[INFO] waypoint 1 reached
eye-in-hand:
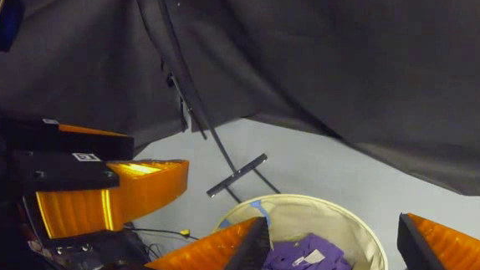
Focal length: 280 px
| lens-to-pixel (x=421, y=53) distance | 50.4 cm. |
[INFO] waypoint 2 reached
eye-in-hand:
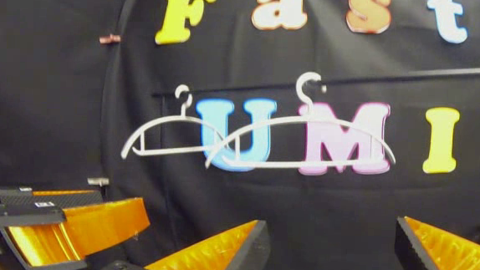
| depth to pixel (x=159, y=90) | 110.8 cm. |
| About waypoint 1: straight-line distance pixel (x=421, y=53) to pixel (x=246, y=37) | 54.3 cm. |
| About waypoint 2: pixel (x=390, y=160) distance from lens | 86.3 cm. |
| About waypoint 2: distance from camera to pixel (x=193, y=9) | 107.2 cm. |
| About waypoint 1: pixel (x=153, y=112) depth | 122.8 cm. |
